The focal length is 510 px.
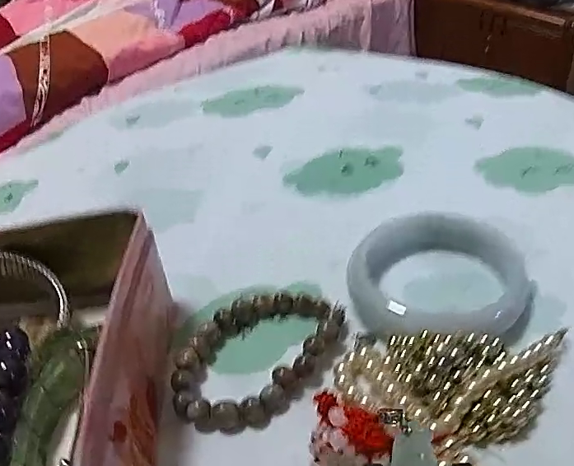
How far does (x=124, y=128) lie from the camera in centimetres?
35.4

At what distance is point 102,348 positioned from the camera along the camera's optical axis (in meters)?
0.132

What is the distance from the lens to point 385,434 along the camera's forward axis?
0.139 meters

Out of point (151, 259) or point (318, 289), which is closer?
point (151, 259)

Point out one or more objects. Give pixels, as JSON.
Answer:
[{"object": "red-knotted cord", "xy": [361, 424]}, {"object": "pale jade bangle", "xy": [437, 284]}, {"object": "brown bead bracelet", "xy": [254, 370]}, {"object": "green bangle", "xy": [46, 424]}]

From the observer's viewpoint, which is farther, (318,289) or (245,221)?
(245,221)

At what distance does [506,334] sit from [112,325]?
0.457 ft

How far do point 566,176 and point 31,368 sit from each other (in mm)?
277

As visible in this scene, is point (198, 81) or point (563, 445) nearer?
point (563, 445)

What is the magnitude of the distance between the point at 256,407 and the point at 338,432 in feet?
0.107

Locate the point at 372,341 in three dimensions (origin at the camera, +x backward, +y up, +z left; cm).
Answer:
(-18.1, -4.0, -3.1)

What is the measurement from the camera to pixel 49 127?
0.827 meters

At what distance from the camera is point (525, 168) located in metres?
0.265

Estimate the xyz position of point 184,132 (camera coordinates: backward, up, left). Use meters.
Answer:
(-0.335, 0.069, 0.070)

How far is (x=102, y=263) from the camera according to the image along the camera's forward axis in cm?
20.8

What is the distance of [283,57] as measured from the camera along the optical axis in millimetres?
425

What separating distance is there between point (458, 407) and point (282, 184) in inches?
6.39

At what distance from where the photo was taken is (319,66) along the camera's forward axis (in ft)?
1.311
